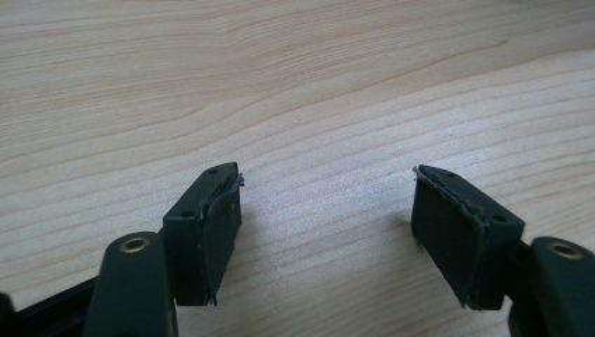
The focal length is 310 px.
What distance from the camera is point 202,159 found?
16.1 centimetres

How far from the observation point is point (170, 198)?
150 mm
